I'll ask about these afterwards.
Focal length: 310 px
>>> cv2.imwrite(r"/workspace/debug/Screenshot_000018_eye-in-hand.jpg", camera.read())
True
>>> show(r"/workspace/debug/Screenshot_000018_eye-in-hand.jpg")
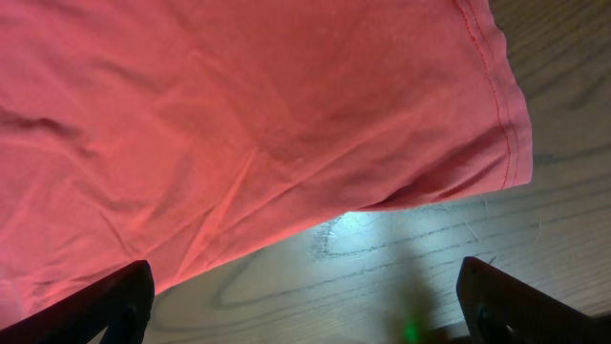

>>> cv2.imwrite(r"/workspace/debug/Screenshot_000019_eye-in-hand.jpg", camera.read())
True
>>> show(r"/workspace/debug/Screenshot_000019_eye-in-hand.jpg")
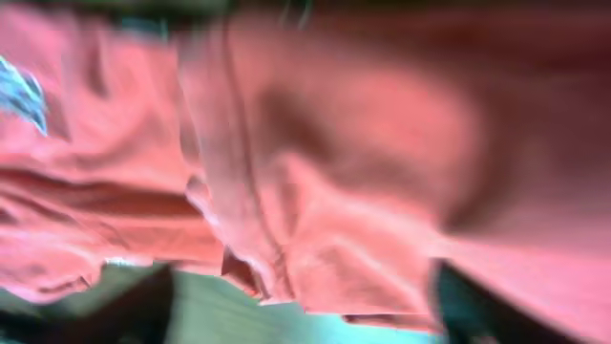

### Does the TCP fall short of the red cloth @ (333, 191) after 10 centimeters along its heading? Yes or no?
No

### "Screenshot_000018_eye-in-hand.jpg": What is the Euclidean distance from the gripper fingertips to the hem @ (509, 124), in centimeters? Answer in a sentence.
The hem @ (509, 124) is located 20.4 centimeters from the end effector's fingertips.

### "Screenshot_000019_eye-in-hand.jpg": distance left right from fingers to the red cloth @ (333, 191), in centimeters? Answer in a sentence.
In the left-right direction, the red cloth @ (333, 191) is displaced from the claw by 1.5 centimeters to the right.

